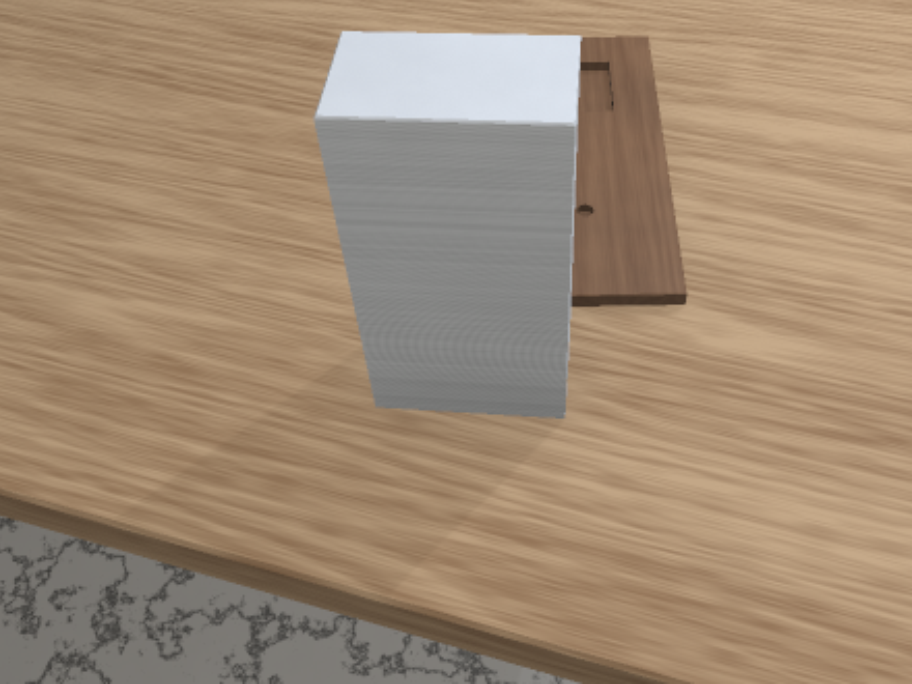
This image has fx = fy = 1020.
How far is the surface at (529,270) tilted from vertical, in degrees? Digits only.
0
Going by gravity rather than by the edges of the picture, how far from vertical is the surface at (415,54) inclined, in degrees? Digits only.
90
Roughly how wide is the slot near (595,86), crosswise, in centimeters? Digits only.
1.9
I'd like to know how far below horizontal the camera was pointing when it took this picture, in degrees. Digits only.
52
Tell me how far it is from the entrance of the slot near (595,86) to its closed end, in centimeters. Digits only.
0.6
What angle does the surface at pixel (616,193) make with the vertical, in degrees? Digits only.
90
